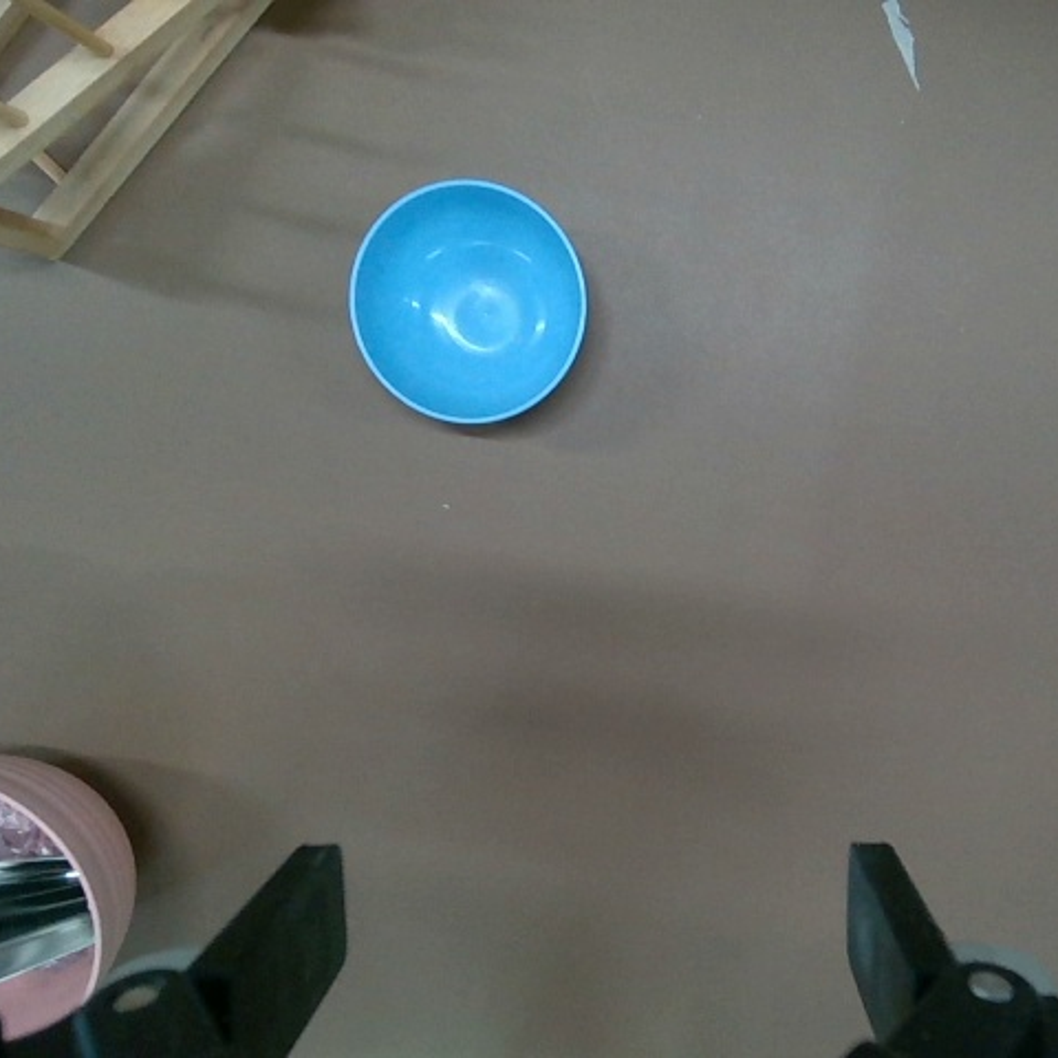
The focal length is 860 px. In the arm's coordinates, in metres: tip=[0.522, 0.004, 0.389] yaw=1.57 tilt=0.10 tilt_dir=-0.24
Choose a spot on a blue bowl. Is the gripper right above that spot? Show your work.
Blue bowl: at (466, 298)
Spot straight below the gripper: (652, 522)
Gap right in the image ~ -0.109 m
Gap up in the image ~ 0.141 m
Image right, in the arm's axes = (cos(yaw), sin(yaw)) = (cos(1.57), sin(1.57)) = (0.001, 1.000)
Image up, in the arm's axes = (-sin(yaw), cos(yaw)) = (-1.000, 0.001)
Move = gap right * image right + gap up * image up = -0.109 * (0.001, 1.000) + 0.141 * (-1.000, 0.001) = (-0.141, -0.109) m
Goal = tip + move = (0.522, 0.004) + (-0.141, -0.109) = (0.381, -0.105) m
Distance to move = sqrt((-0.141)**2 + (-0.109)**2) = 0.178 m
Lined up (within 0.02 m)? 0.178 >= 0.02, so no
